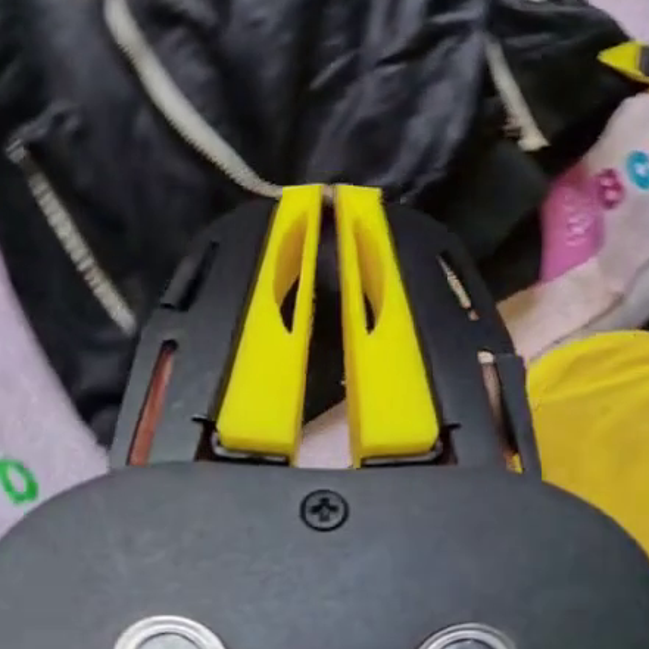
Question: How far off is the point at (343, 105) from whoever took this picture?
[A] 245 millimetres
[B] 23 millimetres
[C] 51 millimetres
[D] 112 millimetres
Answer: A

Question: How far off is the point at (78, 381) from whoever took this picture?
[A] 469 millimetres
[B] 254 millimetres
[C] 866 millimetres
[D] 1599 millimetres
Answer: B

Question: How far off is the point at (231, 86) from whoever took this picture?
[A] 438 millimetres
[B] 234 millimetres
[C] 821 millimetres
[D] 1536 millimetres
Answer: B

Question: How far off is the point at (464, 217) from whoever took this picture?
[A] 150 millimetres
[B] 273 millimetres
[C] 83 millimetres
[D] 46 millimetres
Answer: B

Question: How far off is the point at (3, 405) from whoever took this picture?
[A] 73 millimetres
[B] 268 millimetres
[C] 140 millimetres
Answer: B

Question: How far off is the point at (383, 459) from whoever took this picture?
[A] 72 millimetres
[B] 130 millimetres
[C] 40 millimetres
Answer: A

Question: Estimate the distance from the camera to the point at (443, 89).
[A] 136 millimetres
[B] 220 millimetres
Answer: B

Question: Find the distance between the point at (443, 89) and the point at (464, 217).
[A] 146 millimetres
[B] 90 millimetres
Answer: B

